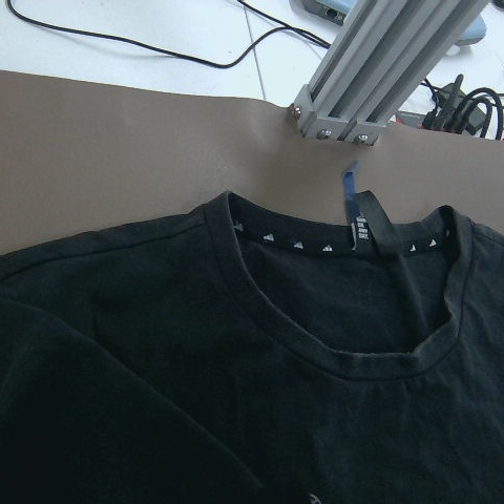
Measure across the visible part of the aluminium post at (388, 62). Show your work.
Real size ≈ 6.5 cm
Endpoints: (343, 25), (416, 85)
Size in pixels = sqrt((416 - 343)^2 + (85 - 25)^2) = 94 px
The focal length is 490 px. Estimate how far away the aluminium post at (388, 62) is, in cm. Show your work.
Depth = focal length * real size / size in pixels = 490 * 6.5 / 94 = 33.9 cm
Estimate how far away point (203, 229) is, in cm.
28.6
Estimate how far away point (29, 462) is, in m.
0.208
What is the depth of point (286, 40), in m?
0.589
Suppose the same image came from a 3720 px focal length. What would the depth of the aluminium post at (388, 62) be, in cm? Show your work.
Depth = focal length * real size / size in pixels = 3720 * 6.5 / 94 = 257.2 cm
